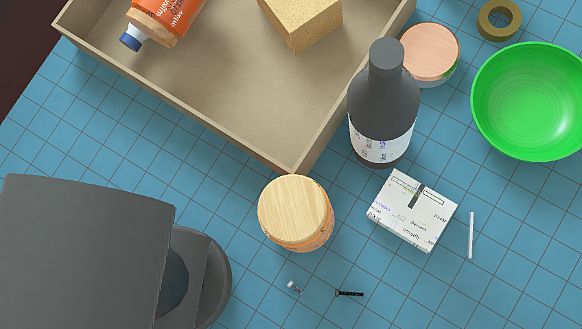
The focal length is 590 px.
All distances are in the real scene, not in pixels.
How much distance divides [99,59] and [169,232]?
0.538 meters

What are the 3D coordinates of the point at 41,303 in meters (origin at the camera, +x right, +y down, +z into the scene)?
(-0.135, 0.075, 0.319)

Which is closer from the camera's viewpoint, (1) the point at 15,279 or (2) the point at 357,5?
(1) the point at 15,279

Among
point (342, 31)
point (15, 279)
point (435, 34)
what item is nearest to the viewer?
point (15, 279)

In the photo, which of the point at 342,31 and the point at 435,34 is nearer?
the point at 435,34

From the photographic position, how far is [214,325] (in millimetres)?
767

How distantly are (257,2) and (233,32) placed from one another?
56 mm

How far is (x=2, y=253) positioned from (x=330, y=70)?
0.562 m

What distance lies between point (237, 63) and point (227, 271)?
0.966 feet

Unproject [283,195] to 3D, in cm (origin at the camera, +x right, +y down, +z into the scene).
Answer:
(-0.9, 3.5, 67.6)

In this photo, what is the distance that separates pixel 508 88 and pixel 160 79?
481 mm

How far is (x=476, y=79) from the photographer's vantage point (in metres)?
0.740

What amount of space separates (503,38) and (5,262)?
0.677 metres

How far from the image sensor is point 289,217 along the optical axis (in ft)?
2.195

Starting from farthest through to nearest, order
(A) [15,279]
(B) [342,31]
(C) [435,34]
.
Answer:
1. (B) [342,31]
2. (C) [435,34]
3. (A) [15,279]

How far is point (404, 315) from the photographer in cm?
74.0

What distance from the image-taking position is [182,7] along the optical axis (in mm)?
752

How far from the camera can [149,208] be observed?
0.354 m

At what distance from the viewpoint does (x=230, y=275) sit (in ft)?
2.507

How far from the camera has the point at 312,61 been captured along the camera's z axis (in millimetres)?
825

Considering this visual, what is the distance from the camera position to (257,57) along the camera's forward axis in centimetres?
83.7

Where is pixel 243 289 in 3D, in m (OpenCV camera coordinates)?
(-0.062, 0.164, 0.772)
